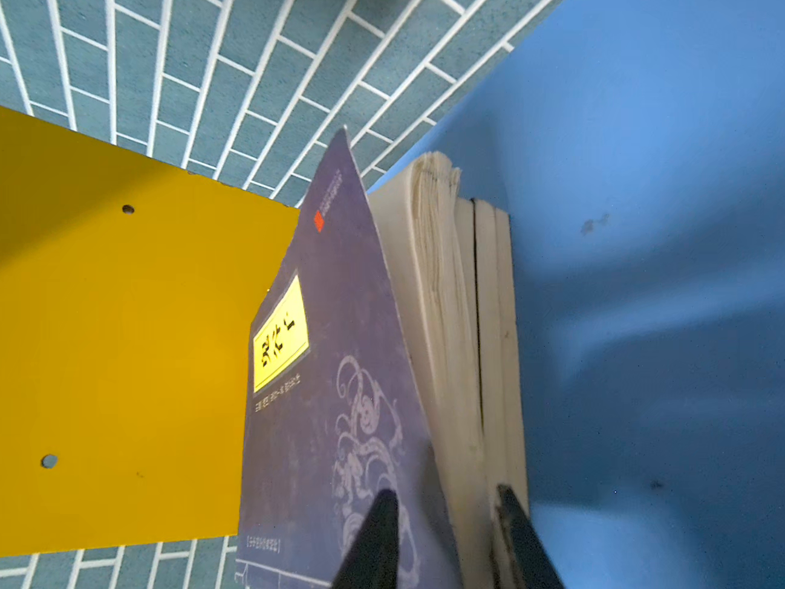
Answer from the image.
required lateral move for the navy softcover book ... left
forward gap from the fingertips along the tool axis to the navy softcover book ... 42mm
